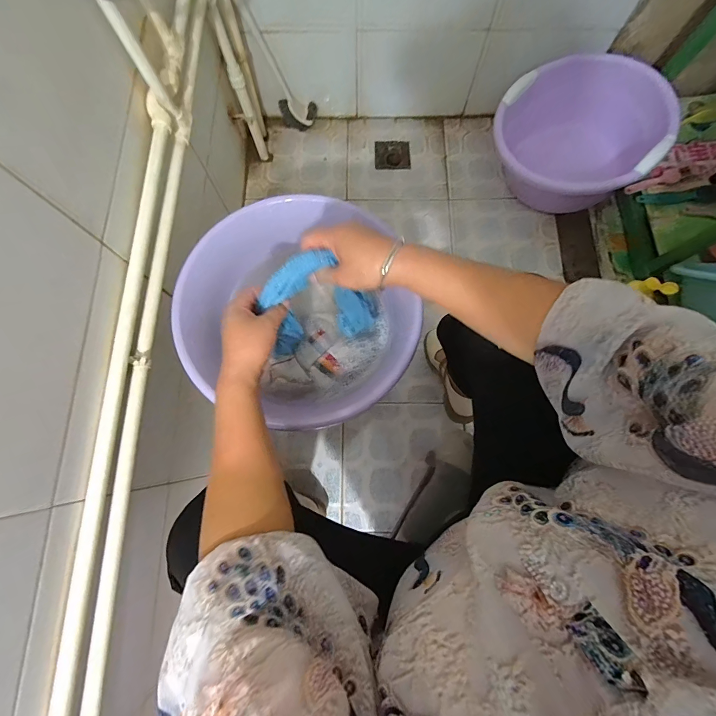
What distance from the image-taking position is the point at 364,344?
614mm

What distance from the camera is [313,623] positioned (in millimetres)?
274

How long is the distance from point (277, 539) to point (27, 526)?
0.958 ft

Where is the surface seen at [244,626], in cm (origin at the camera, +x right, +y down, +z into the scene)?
(-8.5, 20.1, 26.6)

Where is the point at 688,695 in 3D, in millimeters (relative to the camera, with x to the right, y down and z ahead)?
(135, 137, 145)

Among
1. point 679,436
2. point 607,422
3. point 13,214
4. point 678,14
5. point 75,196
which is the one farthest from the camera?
point 678,14

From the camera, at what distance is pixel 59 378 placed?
0.403m

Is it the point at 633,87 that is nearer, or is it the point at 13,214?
the point at 13,214

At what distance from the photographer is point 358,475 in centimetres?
86.2

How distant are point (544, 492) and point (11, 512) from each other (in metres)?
0.528

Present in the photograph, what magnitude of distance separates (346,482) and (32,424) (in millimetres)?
621

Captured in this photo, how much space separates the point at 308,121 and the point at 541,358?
3.511 feet

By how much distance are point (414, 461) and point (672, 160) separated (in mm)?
1101

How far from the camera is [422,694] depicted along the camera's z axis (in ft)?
0.699

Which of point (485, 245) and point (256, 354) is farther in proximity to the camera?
point (485, 245)

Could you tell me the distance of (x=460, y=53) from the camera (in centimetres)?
94.3

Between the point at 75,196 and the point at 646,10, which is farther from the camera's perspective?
the point at 646,10

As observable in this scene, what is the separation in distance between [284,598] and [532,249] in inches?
39.84

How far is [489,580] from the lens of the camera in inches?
9.53

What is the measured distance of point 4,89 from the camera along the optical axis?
34.1 cm

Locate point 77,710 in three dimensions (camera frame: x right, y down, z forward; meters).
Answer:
(-0.321, 0.404, 0.407)

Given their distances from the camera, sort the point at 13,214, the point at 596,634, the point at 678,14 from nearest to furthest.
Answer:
1. the point at 596,634
2. the point at 13,214
3. the point at 678,14

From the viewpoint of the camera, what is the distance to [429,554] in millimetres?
346
